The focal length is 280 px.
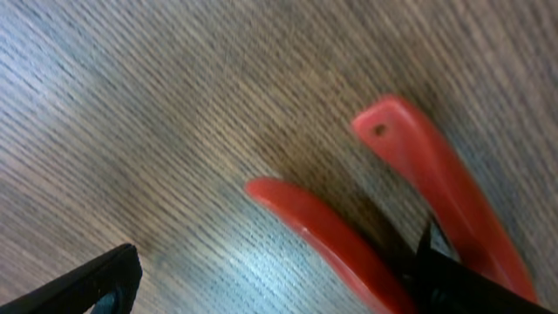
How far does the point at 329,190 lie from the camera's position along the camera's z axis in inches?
3.47

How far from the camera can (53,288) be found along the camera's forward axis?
63mm

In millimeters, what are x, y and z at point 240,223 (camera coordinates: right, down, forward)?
(-12, 22, 94)

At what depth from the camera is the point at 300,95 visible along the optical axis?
78 mm

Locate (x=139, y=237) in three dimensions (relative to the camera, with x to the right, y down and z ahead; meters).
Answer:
(-0.047, 0.028, 0.098)

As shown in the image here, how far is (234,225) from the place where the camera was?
0.094 m

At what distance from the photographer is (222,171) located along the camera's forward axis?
87 millimetres

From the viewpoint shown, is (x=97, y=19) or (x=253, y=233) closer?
(x=97, y=19)

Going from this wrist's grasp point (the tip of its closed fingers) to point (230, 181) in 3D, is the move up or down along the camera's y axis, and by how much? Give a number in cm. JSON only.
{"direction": "up", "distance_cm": 2.7}

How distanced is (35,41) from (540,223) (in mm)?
159

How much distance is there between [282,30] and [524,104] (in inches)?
2.70

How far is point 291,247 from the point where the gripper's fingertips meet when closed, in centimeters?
0.7

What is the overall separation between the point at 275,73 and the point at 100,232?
81mm

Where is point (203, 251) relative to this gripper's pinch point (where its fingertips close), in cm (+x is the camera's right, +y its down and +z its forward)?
(-2.5, -0.1, 0.4)

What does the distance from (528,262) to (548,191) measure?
0.091 ft

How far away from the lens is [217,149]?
85 millimetres

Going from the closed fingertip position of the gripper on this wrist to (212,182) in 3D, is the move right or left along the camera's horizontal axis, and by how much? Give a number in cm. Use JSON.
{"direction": "left", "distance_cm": 2.0}

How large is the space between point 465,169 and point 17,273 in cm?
16.1

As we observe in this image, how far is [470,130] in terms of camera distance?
0.261 feet

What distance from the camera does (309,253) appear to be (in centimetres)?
9.7

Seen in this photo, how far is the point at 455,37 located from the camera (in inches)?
2.79

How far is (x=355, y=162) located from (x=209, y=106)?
0.045m

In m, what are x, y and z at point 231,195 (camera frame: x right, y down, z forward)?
(-0.014, 0.013, 0.090)

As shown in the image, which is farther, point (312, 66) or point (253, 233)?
point (253, 233)
